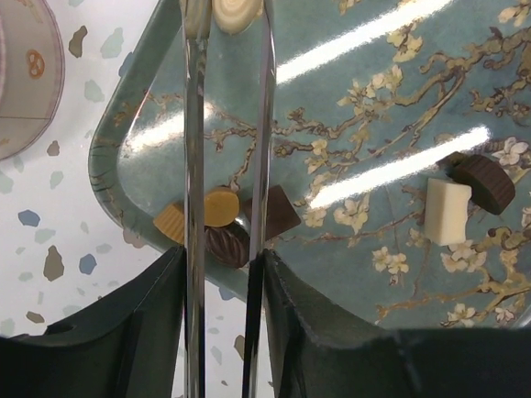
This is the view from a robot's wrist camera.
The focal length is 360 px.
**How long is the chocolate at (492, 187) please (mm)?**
Roughly 32 mm.

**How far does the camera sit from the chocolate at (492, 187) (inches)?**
Roughly 7.4 in.

